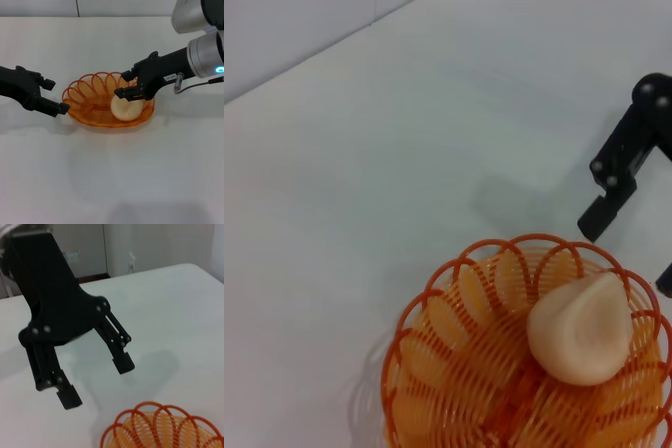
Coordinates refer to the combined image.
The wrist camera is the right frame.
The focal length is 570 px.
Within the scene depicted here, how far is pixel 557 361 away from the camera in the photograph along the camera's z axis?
0.281 metres

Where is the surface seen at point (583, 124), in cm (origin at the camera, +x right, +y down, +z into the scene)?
(12.4, -9.1, 52.4)

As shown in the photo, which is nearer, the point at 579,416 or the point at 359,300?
the point at 579,416

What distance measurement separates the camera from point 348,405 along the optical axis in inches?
11.76

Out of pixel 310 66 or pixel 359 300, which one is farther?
pixel 310 66

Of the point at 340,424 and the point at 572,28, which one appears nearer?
the point at 340,424

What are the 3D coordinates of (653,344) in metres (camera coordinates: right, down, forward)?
(0.109, 0.064, 0.302)

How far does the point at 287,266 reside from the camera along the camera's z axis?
35.3cm

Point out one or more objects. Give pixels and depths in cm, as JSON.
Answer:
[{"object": "pastry", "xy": [580, 327], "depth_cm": 28.4}, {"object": "basket", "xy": [465, 374], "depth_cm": 30.0}]

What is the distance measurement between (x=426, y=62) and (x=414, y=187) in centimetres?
18.0

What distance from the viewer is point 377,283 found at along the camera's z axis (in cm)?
35.7

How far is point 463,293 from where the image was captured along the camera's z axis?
316 millimetres

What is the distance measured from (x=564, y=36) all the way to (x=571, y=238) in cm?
31.8

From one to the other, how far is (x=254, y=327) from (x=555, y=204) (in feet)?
0.781

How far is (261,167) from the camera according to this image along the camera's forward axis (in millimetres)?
411

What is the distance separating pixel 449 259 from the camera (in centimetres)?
38.1

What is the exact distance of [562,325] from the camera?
0.925 feet

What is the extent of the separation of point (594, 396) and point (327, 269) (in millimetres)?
174
